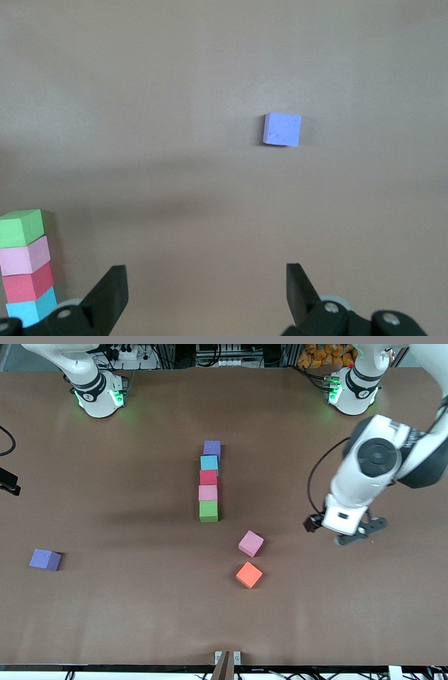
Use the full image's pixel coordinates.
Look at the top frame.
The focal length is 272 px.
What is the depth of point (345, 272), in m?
0.619
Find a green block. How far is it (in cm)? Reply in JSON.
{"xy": [21, 227], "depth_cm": 52.4}
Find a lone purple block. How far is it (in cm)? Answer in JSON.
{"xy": [284, 129], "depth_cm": 50.9}
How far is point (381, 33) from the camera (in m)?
0.541
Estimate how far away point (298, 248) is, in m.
0.610
